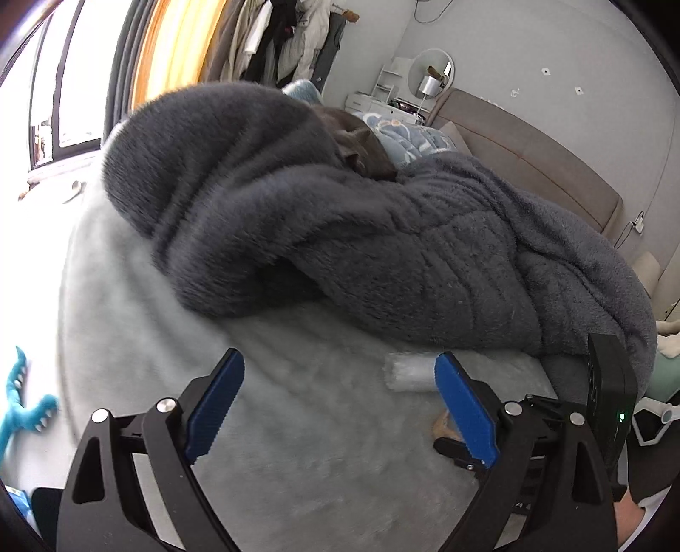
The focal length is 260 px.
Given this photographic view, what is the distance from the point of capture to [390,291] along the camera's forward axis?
19.2 centimetres

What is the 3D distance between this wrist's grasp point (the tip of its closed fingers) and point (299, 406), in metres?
0.066

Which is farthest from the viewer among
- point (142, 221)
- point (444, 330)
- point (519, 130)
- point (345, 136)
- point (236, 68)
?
point (519, 130)

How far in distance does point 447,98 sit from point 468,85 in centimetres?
26.1

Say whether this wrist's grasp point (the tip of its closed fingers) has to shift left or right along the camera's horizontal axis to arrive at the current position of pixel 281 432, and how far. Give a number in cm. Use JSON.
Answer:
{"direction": "left", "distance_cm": 3.6}

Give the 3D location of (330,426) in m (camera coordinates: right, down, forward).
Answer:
(-0.006, 0.099, 0.159)

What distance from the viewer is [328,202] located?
15.3 cm

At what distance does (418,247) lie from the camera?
23.9cm

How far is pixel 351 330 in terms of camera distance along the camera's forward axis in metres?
0.242

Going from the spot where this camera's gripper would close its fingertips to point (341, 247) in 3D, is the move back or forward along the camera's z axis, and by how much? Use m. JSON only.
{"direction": "forward", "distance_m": 0.034}

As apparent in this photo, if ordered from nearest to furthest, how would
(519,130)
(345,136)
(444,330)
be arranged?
(444,330), (345,136), (519,130)

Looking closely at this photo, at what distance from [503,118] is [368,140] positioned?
1.711 meters

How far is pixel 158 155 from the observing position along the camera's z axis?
0.479 feet

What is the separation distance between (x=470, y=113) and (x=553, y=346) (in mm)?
1878

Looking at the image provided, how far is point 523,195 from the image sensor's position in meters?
0.333

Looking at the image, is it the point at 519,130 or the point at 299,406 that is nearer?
the point at 299,406

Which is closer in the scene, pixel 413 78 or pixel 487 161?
pixel 487 161

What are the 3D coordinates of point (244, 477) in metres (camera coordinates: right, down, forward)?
(-0.054, 0.111, 0.111)

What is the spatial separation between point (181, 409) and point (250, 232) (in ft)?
0.339

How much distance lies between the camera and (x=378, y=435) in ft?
0.540

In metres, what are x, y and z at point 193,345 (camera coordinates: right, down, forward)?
(-0.105, 0.047, 0.164)

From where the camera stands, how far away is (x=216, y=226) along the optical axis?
14.0cm

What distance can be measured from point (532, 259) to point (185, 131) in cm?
45.8

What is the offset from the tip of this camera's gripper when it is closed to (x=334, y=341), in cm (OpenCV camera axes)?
(-0.3, 1.8, 9.6)

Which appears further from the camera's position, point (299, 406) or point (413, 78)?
point (413, 78)

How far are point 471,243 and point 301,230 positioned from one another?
22.6 centimetres

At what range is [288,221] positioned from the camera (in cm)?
14.5
